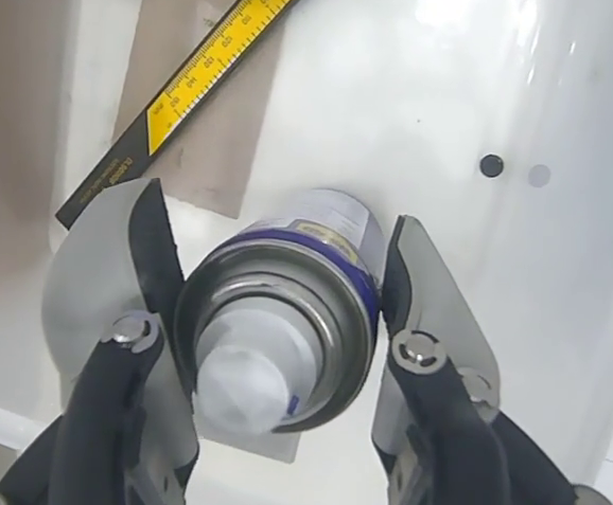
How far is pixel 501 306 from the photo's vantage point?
18.9 centimetres

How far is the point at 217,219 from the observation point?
7.89 inches

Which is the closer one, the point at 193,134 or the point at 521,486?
the point at 521,486

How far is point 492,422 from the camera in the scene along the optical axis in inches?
3.50

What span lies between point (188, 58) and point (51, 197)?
8.5cm

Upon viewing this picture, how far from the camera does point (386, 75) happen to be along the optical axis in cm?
17.7

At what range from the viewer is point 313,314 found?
104mm

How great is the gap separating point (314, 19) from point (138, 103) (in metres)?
0.076

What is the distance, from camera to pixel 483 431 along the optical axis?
0.267ft

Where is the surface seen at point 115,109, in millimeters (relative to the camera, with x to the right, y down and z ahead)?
(-77, -57, 197)

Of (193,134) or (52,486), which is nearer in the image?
(52,486)

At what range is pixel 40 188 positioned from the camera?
19.9cm

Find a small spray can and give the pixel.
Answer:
[330,238]

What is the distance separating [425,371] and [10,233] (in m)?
0.168

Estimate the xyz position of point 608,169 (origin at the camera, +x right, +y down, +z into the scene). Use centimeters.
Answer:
(10.1, -2.8, 17.2)

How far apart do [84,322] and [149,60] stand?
0.407 feet

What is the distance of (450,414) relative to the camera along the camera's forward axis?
83 millimetres
